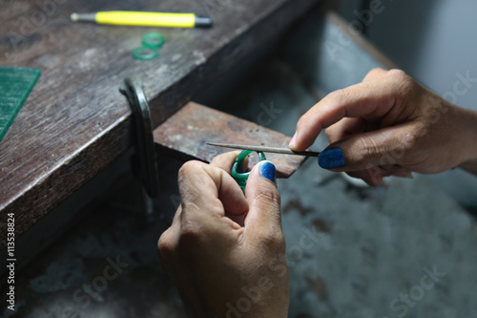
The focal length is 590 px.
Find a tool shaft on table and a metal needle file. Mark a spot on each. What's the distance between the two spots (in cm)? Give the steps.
Tool shaft on table: pixel (145, 19), depth ≈ 54.7 cm
Metal needle file: pixel (265, 149), depth ≈ 42.7 cm
Offset across the image ≈ 16.3 cm
Depth offset = 54.7 − 42.7 = 12.0 cm
Straight-line distance = √(offset across the image² + depth offset²) = √(16.3² + 12.0²) = 20.2 cm
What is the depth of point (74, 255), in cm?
52.9
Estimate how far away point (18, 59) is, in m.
0.499
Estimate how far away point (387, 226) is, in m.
0.617
